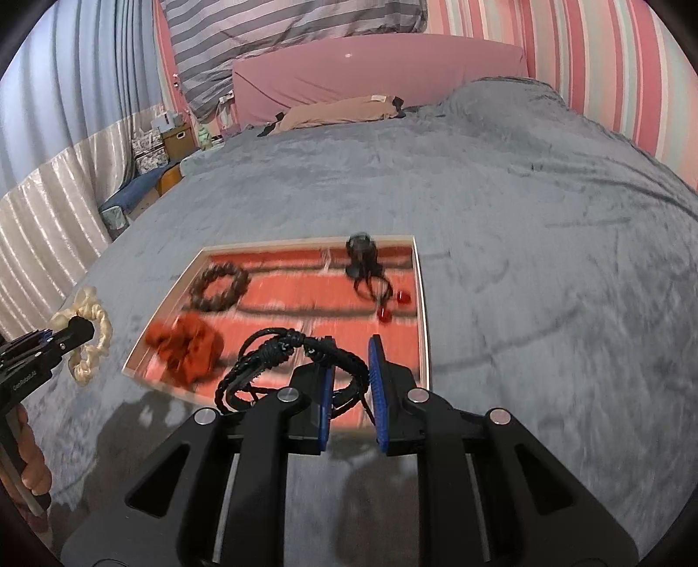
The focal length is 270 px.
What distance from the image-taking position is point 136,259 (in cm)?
47.7

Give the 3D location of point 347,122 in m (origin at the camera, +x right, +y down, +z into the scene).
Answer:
(-0.010, -0.782, 1.199)

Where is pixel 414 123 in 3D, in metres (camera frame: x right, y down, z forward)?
(0.291, -0.690, 1.040)

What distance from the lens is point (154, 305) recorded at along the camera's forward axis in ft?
1.147

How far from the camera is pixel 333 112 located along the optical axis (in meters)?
1.314

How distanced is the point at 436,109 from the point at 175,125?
1.888 metres

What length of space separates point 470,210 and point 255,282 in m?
0.379

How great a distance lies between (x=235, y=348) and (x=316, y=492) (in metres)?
0.178

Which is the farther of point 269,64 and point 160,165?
point 160,165

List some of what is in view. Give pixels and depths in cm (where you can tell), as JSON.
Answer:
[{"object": "black braided cord bracelet", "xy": [279, 349]}, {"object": "rust-red scrunchie", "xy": [188, 345], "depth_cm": 24.8}]

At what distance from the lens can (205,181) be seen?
801 mm

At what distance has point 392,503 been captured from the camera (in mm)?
146

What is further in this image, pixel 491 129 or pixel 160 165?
pixel 160 165

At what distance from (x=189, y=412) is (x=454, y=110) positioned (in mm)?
1489

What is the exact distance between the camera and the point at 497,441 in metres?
0.052

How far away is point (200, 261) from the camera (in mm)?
383

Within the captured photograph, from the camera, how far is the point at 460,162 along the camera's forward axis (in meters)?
0.623

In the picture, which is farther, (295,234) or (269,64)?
(269,64)
